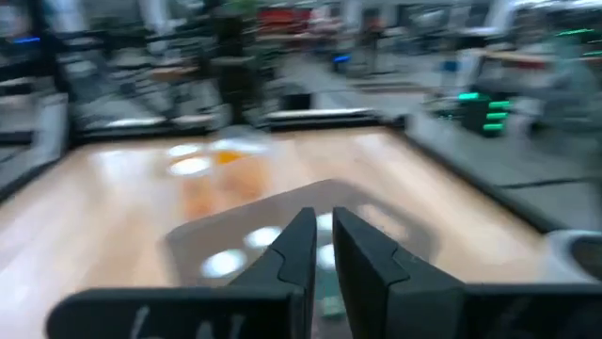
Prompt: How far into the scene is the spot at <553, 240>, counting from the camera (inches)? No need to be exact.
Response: 11 in

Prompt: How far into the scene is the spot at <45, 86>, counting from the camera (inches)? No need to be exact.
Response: 24 in

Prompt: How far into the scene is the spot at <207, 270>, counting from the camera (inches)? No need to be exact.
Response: 13 in

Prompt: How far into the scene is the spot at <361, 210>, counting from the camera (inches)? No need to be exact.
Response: 17 in

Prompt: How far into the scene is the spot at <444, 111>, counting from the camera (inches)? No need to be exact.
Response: 135 in

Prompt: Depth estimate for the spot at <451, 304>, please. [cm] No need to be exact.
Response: 4 cm

